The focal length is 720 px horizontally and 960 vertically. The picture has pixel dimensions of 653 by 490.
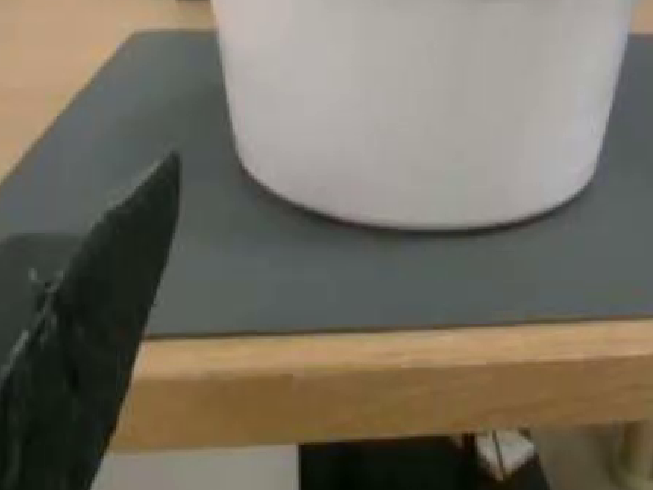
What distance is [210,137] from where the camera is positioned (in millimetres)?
420

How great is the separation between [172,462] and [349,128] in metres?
0.85

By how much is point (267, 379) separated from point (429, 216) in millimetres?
93

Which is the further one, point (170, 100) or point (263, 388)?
point (170, 100)

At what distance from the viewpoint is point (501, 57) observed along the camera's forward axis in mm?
279

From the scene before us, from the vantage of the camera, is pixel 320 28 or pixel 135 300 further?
pixel 320 28

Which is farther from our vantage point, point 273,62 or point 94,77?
point 94,77

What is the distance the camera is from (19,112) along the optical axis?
46.5cm

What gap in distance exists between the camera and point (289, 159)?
1.055ft

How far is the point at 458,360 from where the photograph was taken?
26.4 cm

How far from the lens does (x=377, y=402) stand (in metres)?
0.27

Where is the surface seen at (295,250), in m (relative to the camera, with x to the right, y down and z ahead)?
(-0.013, 0.001, 0.316)

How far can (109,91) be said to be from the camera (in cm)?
48.7

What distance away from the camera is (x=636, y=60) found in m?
0.56

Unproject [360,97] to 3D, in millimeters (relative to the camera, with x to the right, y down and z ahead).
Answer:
(14, -45, 289)

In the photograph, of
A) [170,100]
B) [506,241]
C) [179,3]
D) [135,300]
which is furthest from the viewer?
[179,3]

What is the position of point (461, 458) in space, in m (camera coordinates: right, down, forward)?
(0.259, 0.303, 1.346)

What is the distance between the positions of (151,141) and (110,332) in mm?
316

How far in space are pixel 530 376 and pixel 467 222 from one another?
0.07 meters

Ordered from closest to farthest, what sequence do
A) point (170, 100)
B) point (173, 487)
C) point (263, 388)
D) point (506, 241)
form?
point (263, 388) → point (506, 241) → point (170, 100) → point (173, 487)

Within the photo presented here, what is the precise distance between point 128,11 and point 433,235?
0.48 m

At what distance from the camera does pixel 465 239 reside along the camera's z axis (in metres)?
0.32

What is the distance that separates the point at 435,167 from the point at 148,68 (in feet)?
0.99
